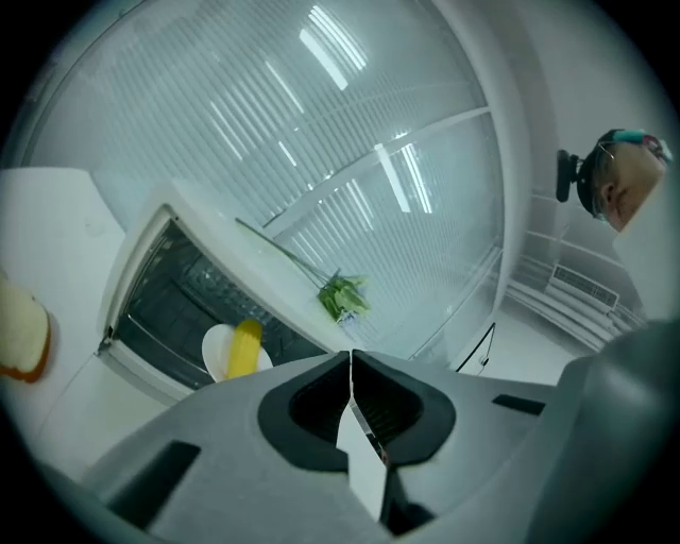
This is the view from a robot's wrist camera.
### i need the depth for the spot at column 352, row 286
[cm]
34.2 centimeters

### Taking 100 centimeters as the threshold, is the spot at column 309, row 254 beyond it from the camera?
no

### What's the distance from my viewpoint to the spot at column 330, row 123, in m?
0.341 meters

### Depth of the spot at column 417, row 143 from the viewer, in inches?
17.9 inches

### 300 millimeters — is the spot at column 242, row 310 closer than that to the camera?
no

